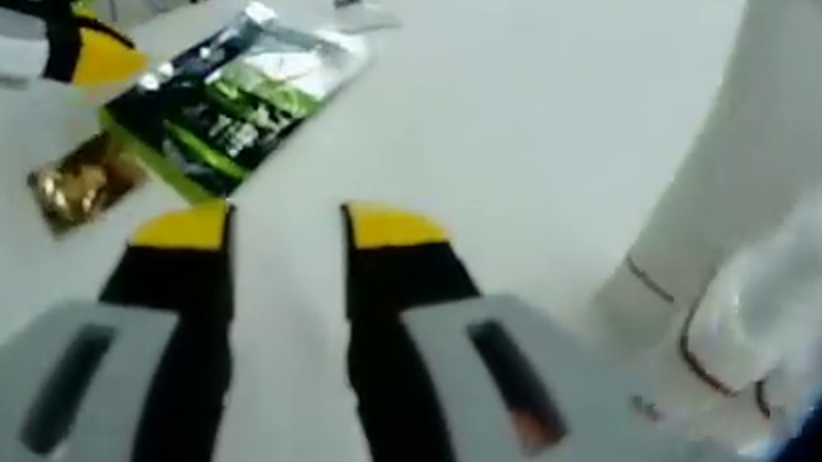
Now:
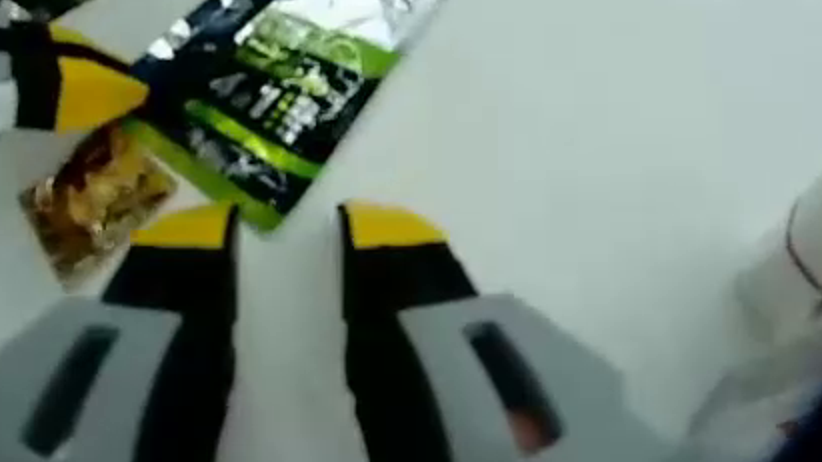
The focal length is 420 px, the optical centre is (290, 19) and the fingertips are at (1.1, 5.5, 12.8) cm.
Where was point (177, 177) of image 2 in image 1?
[151, 172]
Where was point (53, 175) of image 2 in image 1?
[55, 164]
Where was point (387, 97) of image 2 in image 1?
[309, 131]
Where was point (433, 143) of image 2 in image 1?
[336, 165]
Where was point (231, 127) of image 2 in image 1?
[192, 140]
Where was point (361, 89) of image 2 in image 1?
[290, 124]
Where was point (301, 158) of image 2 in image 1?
[239, 166]
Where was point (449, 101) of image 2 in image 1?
[355, 137]
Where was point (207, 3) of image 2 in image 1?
[189, 51]
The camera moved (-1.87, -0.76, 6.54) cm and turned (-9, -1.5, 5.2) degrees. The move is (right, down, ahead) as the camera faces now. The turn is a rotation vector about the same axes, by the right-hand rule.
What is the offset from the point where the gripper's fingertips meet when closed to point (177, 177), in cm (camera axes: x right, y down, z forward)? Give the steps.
In image 1: (151, 172)
Lens distortion: too large to triangulate
Depth ≈ 15.3 cm
Right of the camera ≈ -4.5 cm
Down from the camera ≈ 6.2 cm
Offset = (right, down, depth) - fingertips = (-4.5, 6.2, 15.3) - (1.1, 5.5, 12.8) = (-5.6, 0.7, 2.5) cm
Would closing now pinch that exact spot? no
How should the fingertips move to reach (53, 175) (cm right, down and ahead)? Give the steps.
In image 1: (55, 164)
Lens distortion: too large to triangulate
Depth ≈ 16.1 cm
Right of the camera ≈ -10.9 cm
Down from the camera ≈ 7.2 cm
Offset = (right, down, depth) - fingertips = (-10.9, 7.2, 16.1) - (1.1, 5.5, 12.8) = (-12.0, 1.7, 3.3) cm
Would closing now pinch that exact spot? no
